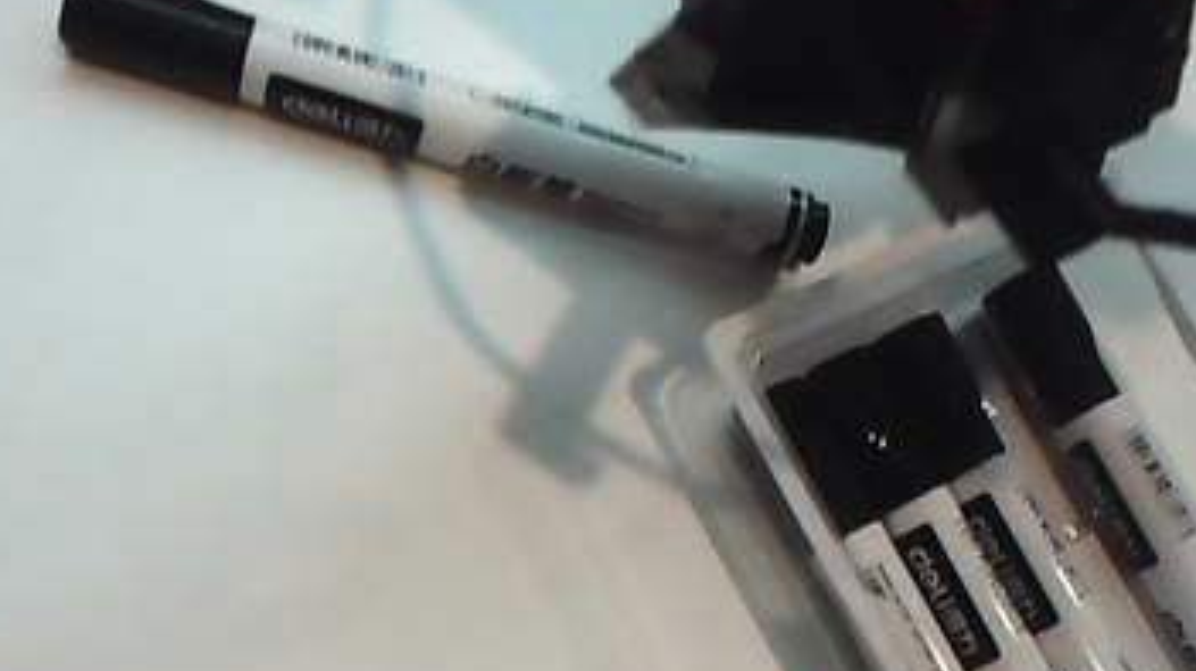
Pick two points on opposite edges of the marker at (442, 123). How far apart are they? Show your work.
True span ≈ 1.5 cm
Edges: (429, 163), (456, 82)
Span in the image = √((456 - 429)² + (163 - 82)²) = 85 px
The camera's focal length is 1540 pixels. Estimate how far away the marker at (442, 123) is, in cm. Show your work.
Depth = focal length · true span / span in the image = 1540 · 1.5 / 85 = 27.2 cm
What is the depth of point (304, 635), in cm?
25.6
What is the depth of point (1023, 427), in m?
0.312
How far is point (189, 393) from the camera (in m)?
0.262
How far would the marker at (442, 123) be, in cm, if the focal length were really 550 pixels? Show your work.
Depth = focal length · true span / span in the image = 550 · 1.5 / 85 = 9.7 cm
